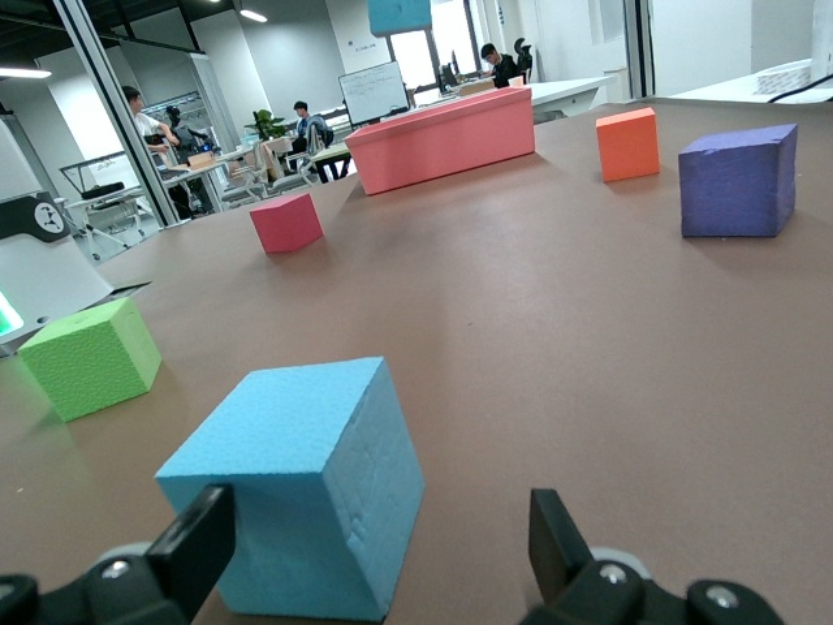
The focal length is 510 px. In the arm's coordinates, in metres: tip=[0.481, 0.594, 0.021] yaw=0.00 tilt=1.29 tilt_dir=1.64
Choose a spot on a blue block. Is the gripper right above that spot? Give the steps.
Blue block: at (310, 445)
Spot straight below the gripper: (386, 497)
Offset right in the picture ≈ -0.013 m
Offset up in the picture ≈ -0.008 m, after correcting for the viewing angle (in raw pixels, the point is above the landing spot)
Picture right, in the arm's axes = (cos(yaw), sin(yaw)) = (cos(0.00), sin(0.00)) = (1.000, 0.000)
Picture up, in the arm's axes = (-sin(yaw), cos(yaw)) = (0.000, 1.000)
Move = offset right · picture right + offset up · picture up = -0.013 · (1.000, 0.000) + (-0.008) · (0.000, 1.000) = (-0.013, -0.008) m
Target = tip + move = (0.481, 0.594) + (-0.013, -0.008) = (0.468, 0.586) m
Length of the move = √((-0.013)² + (-0.008)²) = 0.015 m
Lined up (within 0.02 m)? 0.015 < 0.02, so yes
